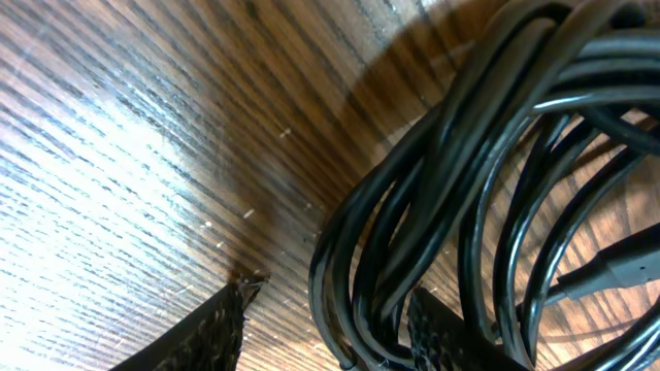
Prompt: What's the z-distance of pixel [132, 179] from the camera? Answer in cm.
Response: Its depth is about 7.3cm.

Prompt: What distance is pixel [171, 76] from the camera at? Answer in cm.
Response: Somewhere near 6.3cm.

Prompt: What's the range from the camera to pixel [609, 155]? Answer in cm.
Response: Close to 9.0cm.

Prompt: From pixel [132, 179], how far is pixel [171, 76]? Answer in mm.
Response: approx 25mm

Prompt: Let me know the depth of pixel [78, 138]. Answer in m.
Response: The depth is 0.067m.

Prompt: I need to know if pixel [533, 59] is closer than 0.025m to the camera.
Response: No.

